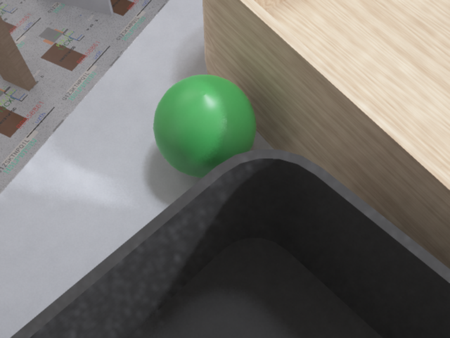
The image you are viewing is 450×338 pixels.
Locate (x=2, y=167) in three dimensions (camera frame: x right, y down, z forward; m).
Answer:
(-0.639, -0.003, 1.260)

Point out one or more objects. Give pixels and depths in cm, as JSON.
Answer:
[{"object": "ball", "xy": [203, 124], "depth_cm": 21.5}]

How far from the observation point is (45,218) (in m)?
0.246

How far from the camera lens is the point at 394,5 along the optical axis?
1.094ft

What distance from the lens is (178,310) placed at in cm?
21.8

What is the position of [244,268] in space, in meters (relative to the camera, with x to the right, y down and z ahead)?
(0.010, 0.052, 0.229)

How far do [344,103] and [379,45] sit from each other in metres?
0.150

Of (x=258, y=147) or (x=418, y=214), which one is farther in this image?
(x=258, y=147)

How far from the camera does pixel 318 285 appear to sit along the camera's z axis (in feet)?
0.737

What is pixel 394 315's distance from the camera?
0.188 meters

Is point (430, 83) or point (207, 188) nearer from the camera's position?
point (207, 188)

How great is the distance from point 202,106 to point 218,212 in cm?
5.7

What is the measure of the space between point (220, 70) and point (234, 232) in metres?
0.108

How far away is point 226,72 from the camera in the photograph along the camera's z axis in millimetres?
271

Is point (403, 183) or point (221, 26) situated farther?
point (221, 26)

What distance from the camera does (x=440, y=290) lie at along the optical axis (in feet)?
0.492

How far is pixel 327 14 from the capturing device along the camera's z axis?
1.075 feet

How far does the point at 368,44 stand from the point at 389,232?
19.9 centimetres
